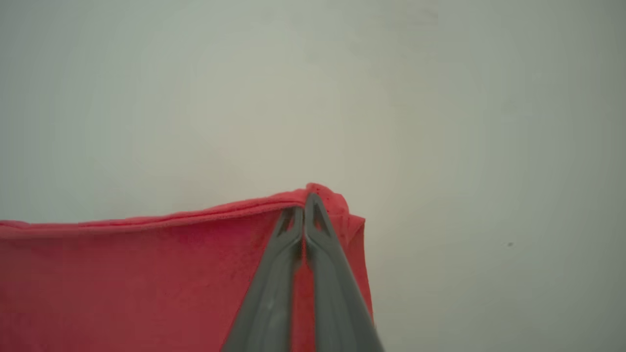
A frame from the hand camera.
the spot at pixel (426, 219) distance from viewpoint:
46 centimetres
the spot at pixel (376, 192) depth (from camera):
46 centimetres
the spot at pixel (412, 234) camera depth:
46 centimetres
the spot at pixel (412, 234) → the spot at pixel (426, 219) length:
4 centimetres
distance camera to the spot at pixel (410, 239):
46 centimetres
